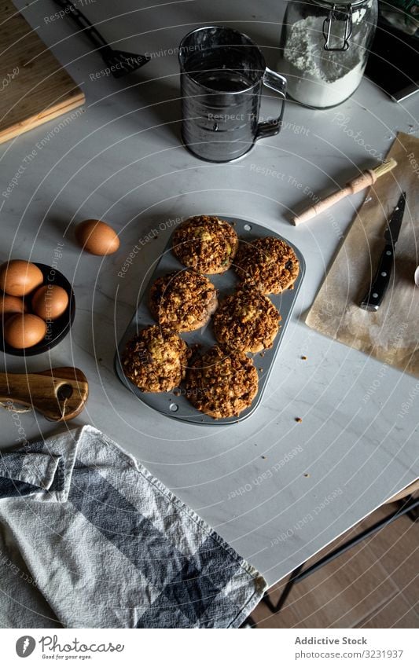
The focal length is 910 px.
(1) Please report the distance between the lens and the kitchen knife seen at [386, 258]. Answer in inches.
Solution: It's 44.7 inches away.
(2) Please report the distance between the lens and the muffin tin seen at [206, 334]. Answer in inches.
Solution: It's 42.6 inches away.
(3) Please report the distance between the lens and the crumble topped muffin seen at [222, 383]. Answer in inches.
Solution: It's 40.8 inches away.
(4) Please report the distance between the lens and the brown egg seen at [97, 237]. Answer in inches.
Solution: It's 43.4 inches away.
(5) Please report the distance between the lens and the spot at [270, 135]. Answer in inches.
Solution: It's 47.3 inches away.
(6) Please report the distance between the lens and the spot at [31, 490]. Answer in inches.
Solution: It's 40.3 inches away.
